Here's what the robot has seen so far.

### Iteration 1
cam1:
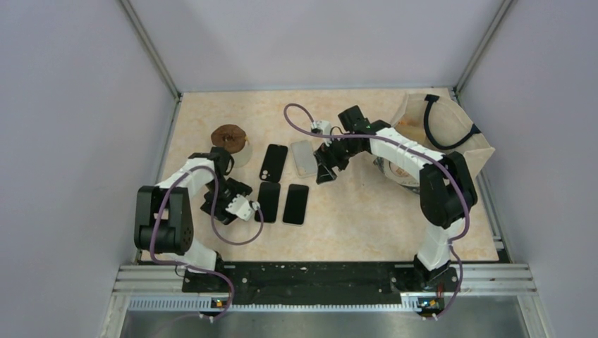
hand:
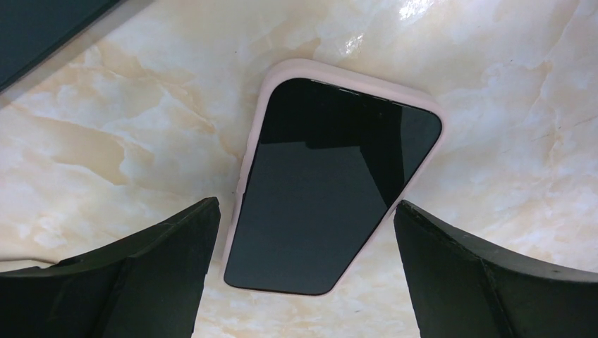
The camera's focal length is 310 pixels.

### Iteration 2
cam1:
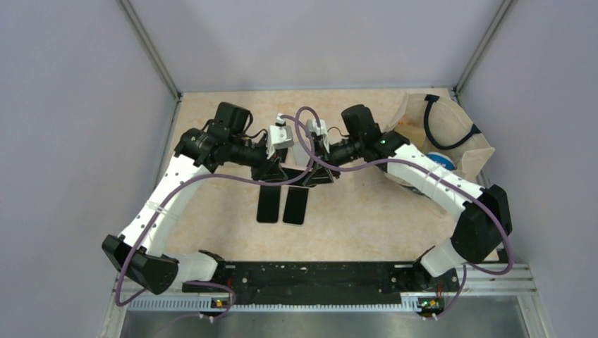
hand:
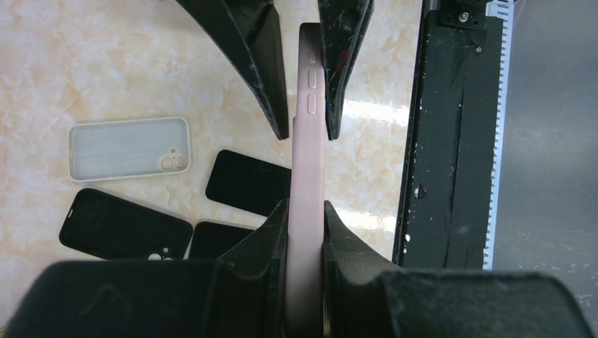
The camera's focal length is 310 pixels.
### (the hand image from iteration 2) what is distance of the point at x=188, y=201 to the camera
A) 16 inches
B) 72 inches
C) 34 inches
A)

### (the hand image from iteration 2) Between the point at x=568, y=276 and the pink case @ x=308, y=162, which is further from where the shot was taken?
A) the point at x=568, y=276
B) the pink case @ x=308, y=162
A)

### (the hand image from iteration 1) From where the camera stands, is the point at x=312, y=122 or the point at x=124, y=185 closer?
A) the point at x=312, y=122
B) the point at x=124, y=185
A)

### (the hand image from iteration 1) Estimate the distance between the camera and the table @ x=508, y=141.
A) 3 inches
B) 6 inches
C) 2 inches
B)

